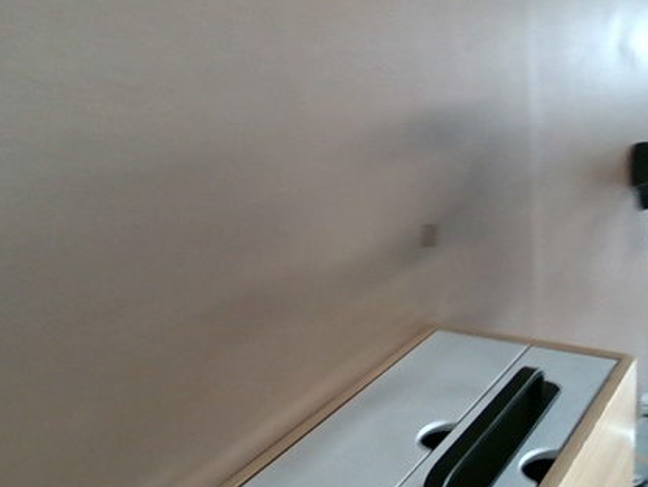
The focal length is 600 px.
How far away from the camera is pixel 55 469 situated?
333 mm

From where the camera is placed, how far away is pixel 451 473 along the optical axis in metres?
0.344

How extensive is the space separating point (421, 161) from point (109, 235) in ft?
1.113

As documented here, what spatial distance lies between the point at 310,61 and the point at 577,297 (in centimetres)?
74.7

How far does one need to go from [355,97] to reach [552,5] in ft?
1.556

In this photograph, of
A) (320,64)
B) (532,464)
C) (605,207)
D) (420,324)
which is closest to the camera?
(532,464)

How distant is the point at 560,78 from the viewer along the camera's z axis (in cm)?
87.4

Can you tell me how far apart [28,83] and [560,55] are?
760 mm

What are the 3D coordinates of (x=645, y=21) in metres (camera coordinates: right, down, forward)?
(0.663, -0.458, 1.225)

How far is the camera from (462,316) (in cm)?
68.8

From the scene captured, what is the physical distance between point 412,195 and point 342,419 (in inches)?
9.09

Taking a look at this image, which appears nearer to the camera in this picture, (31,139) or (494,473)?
(31,139)

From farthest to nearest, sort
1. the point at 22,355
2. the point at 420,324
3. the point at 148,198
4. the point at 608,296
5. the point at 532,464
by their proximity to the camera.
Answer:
the point at 608,296 → the point at 420,324 → the point at 532,464 → the point at 148,198 → the point at 22,355

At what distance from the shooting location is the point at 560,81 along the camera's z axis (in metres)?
0.875

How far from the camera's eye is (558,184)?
35.59 inches

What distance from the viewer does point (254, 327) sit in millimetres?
441

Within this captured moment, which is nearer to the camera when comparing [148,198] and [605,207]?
[148,198]

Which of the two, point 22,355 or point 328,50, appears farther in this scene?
point 328,50

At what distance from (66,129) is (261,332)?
0.629 ft

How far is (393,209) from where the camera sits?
0.567m

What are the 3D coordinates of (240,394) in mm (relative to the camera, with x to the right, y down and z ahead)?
(-60, 109, 433)

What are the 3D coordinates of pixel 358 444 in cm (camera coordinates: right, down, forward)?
(2.6, 15.1, 44.4)

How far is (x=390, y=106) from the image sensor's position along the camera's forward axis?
55.5 cm
